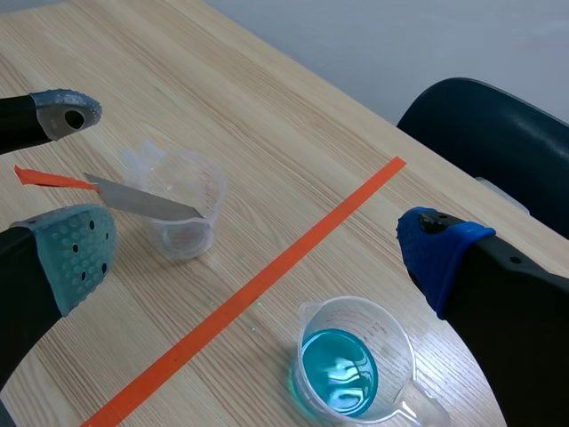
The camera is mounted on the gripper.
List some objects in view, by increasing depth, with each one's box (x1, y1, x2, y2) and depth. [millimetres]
1. orange tape strip: [82, 157, 405, 427]; 294 mm
2. clear plastic measuring cup: [292, 296, 450, 427]; 301 mm
3. clear plastic measuring cup: [123, 141, 225, 259]; 382 mm
4. black chair: [397, 78, 569, 238]; 571 mm

